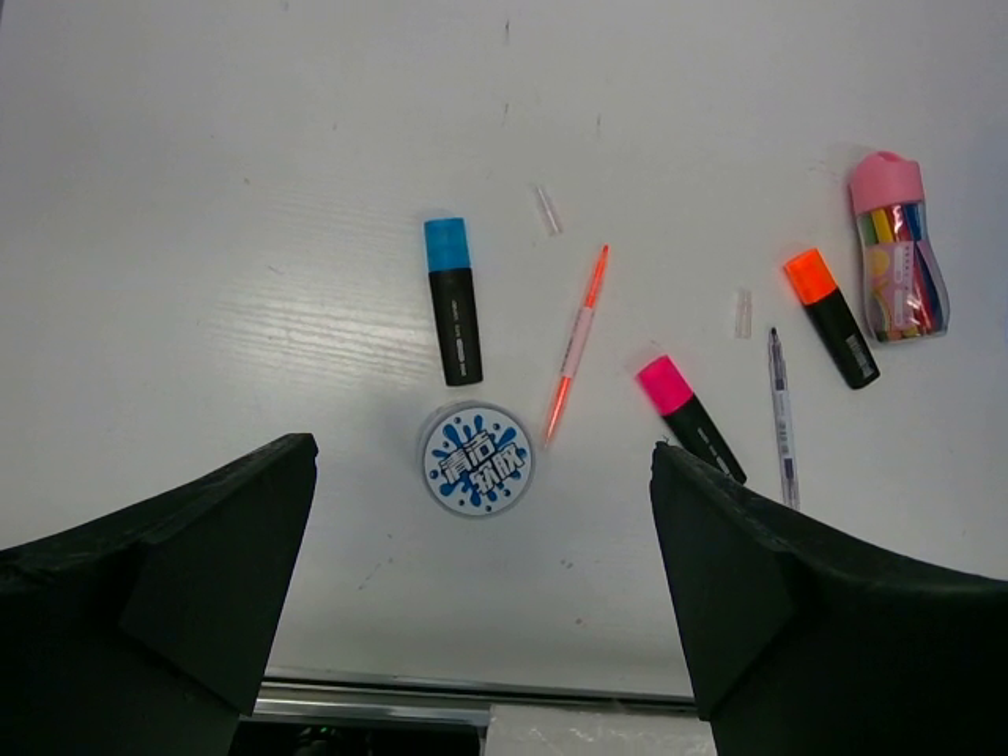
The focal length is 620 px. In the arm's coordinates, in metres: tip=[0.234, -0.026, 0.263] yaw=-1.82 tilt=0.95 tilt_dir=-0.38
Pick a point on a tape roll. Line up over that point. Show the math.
Tape roll: at (478, 460)
Where the gripper would land: (431, 432)
Gap right in the picture ≈ 0.025 m
Gap up in the picture ≈ -0.014 m
Picture right, in the arm's axes = (cos(yaw), sin(yaw)) = (cos(-1.82), sin(-1.82)) = (-0.247, -0.969)
Picture up, in the arm's axes = (-sin(yaw), cos(yaw)) = (0.969, -0.247)
Move = gap right × picture right + gap up × picture up = 0.025 × (-0.247, -0.969) + (-0.014) × (0.969, -0.247) = (-0.020, -0.021) m
New position = tip + move = (0.234, -0.026) + (-0.020, -0.021) = (0.214, -0.047) m
Length of the move = √((-0.020)² + (-0.021)²) = 0.029 m
Lined up to begin with (within 0.02 m)? 0.029 ≥ 0.02, so no
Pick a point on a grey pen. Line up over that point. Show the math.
Grey pen: at (780, 413)
Where the gripper would land: (431, 432)
Gap right in the picture ≈ 0.250 m
Gap up in the picture ≈ 0.013 m
Picture right, in the arm's axes = (cos(yaw), sin(yaw)) = (cos(-1.82), sin(-1.82)) = (-0.247, -0.969)
Picture up, in the arm's axes = (-sin(yaw), cos(yaw)) = (0.969, -0.247)
Move = gap right × picture right + gap up × picture up = 0.250 × (-0.247, -0.969) + 0.013 × (0.969, -0.247) = (-0.049, -0.245) m
New position = tip + move = (0.234, -0.026) + (-0.049, -0.245) = (0.185, -0.271) m
Length of the move = √((-0.049)² + (-0.245)²) = 0.250 m
Lined up to begin with (within 0.02 m)? 0.250 ≥ 0.02, so no
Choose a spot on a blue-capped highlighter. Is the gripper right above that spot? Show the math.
Blue-capped highlighter: at (452, 300)
Where the gripper would land: (431, 432)
Gap right in the picture ≈ 0.015 m
Gap up in the picture ≈ 0.082 m
Picture right, in the arm's axes = (cos(yaw), sin(yaw)) = (cos(-1.82), sin(-1.82)) = (-0.247, -0.969)
Picture up, in the arm's axes = (-sin(yaw), cos(yaw)) = (0.969, -0.247)
Move = gap right × picture right + gap up × picture up = 0.015 × (-0.247, -0.969) + 0.082 × (0.969, -0.247) = (0.076, -0.035) m
New position = tip + move = (0.234, -0.026) + (0.076, -0.035) = (0.310, -0.061) m
Length of the move = √(0.076² + (-0.035)²) = 0.084 m
Lined up (within 0.02 m)? 0.084 ≥ 0.02, so no
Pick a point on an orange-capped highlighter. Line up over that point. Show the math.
Orange-capped highlighter: at (830, 315)
Where the gripper would land: (431, 432)
Gap right in the picture ≈ 0.280 m
Gap up in the picture ≈ 0.081 m
Picture right, in the arm's axes = (cos(yaw), sin(yaw)) = (cos(-1.82), sin(-1.82)) = (-0.247, -0.969)
Picture up, in the arm's axes = (-sin(yaw), cos(yaw)) = (0.969, -0.247)
Move = gap right × picture right + gap up × picture up = 0.280 × (-0.247, -0.969) + 0.081 × (0.969, -0.247) = (0.009, -0.291) m
New position = tip + move = (0.234, -0.026) + (0.009, -0.291) = (0.243, -0.317) m
Length of the move = √(0.009² + (-0.291)²) = 0.291 m
Lined up to begin with (within 0.02 m)? 0.291 ≥ 0.02, so no
